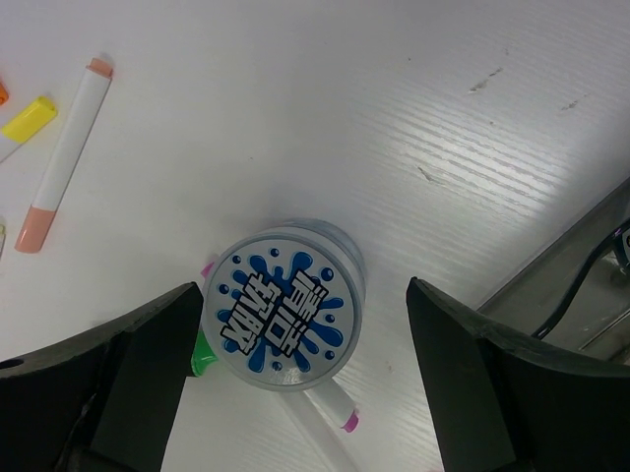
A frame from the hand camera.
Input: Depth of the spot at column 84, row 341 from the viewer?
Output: Approx. 89 millimetres
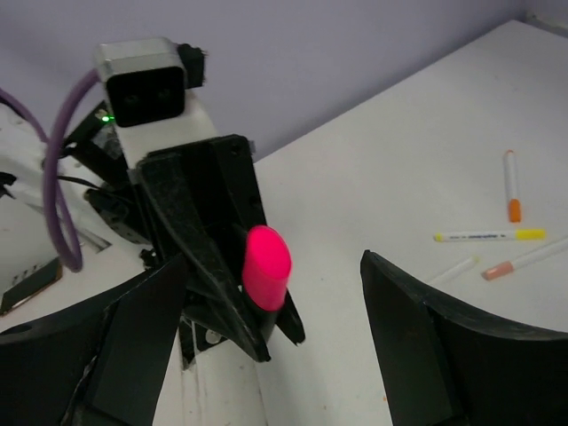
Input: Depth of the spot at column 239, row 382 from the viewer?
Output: Approx. 461 millimetres
